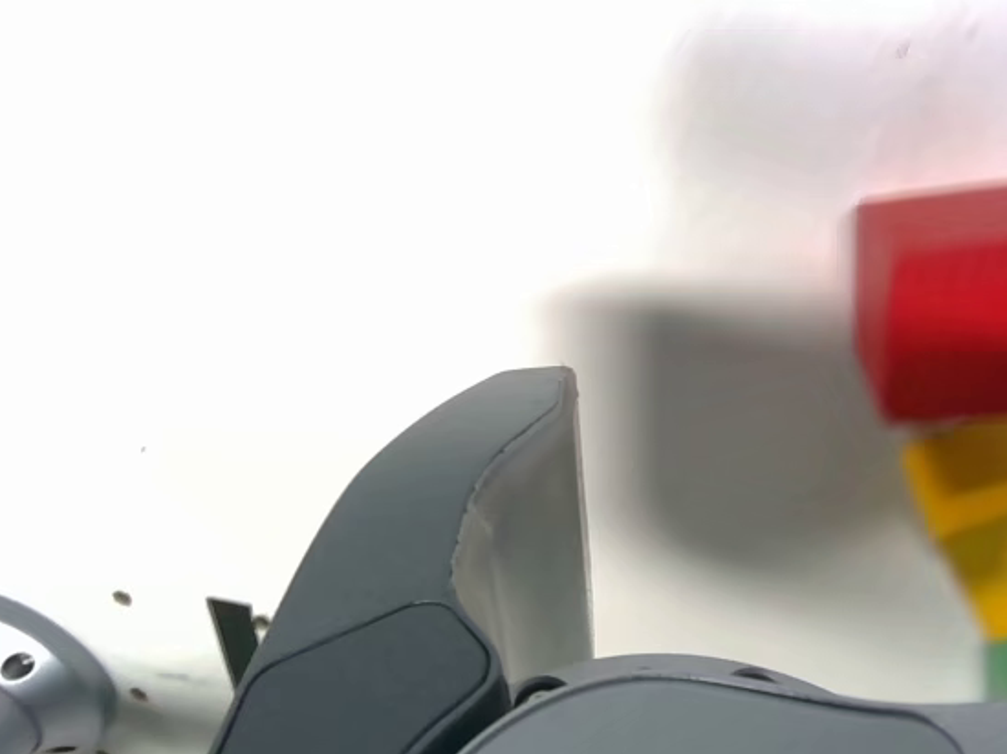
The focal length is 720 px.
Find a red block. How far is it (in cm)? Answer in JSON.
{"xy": [978, 282], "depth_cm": 14.0}
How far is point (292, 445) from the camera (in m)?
0.242
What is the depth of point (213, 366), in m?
0.231
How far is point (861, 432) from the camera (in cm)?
20.4
